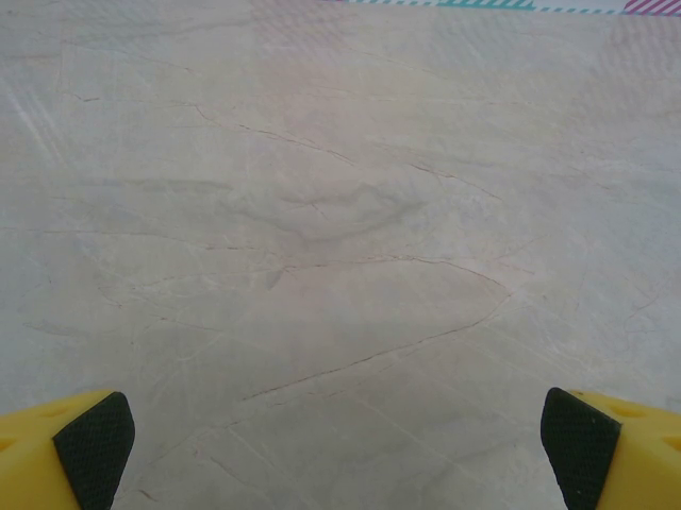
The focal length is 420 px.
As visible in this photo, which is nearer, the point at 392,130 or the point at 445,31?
the point at 392,130

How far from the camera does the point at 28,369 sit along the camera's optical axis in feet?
0.499

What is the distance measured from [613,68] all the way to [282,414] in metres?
0.339

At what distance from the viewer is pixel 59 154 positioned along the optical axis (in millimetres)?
224

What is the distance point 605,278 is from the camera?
18.8 cm

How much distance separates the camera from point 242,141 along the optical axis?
9.30 inches

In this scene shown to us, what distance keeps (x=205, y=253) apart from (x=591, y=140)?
0.765 ft

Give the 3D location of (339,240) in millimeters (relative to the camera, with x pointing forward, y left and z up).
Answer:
(195, -3, 7)

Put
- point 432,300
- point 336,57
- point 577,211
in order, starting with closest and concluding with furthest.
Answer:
point 432,300, point 577,211, point 336,57

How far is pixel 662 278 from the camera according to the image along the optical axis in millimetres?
190

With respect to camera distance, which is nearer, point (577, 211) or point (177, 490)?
point (177, 490)

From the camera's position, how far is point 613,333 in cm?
17.2

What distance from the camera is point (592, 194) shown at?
22.2 centimetres

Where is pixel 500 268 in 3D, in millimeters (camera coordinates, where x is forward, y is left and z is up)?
(190, -76, -5)

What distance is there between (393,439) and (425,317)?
51mm

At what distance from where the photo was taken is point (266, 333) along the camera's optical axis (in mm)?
165

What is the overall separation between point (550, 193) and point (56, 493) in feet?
0.766

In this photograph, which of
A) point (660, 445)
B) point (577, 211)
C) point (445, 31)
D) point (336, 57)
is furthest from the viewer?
point (445, 31)

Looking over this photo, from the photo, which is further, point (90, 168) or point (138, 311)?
point (90, 168)

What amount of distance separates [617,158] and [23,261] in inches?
12.32

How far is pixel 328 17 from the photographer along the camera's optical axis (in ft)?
1.112

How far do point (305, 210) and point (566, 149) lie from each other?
0.162 m

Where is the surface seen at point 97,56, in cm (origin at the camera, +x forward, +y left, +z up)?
(28.7, 16.5, 13.9)
